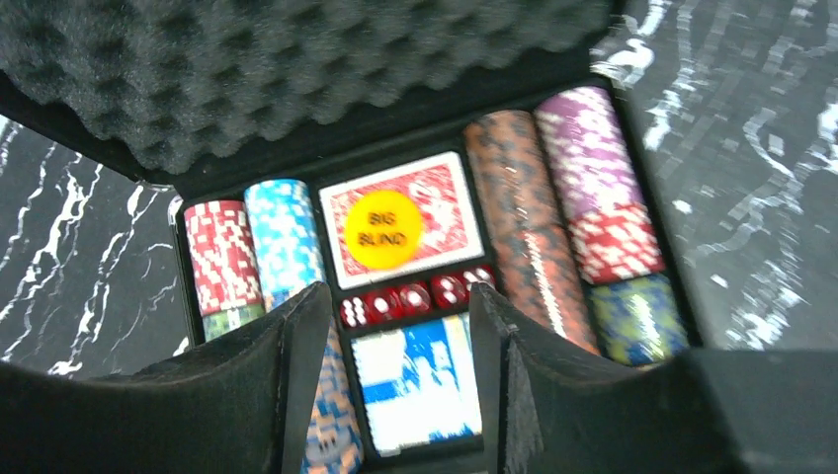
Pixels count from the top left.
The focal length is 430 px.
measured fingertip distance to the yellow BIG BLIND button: 4 inches.
